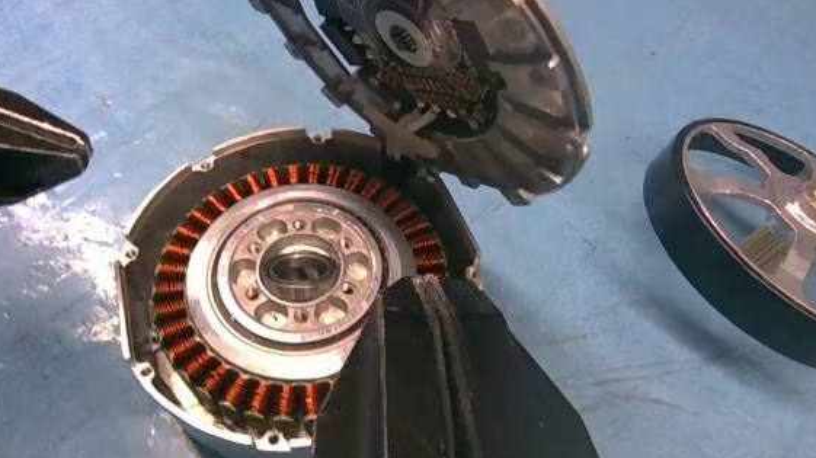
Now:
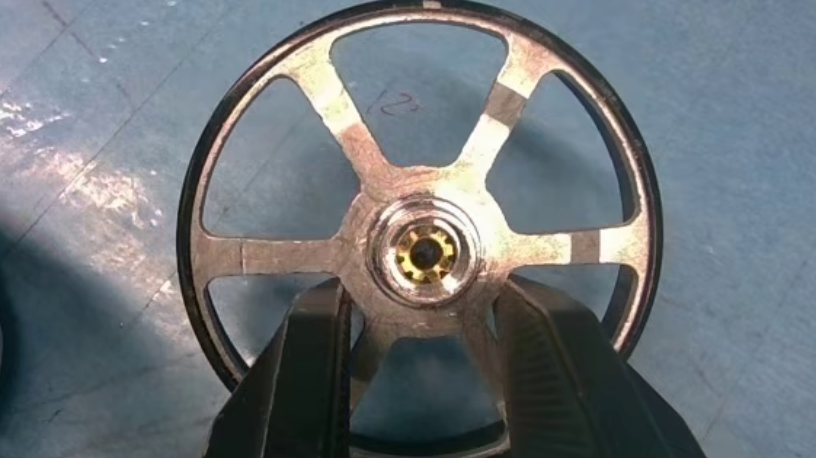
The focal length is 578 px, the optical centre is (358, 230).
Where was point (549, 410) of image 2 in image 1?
on the gripper
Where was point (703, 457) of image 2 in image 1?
on the gripper
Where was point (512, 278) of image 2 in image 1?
out of view
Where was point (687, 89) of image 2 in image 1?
out of view
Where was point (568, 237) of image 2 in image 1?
out of view
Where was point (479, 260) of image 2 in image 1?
out of view
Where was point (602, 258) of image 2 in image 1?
out of view
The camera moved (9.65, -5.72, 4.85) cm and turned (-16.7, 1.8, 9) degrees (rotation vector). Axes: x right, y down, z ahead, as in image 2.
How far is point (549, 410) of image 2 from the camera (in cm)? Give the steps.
In image 1: it moves with the camera, so can't triangulate
Estimated depth ~ 7.2 cm
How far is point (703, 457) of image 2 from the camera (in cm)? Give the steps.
In image 1: it moves with the camera, so can't triangulate
Estimated depth ~ 6.2 cm
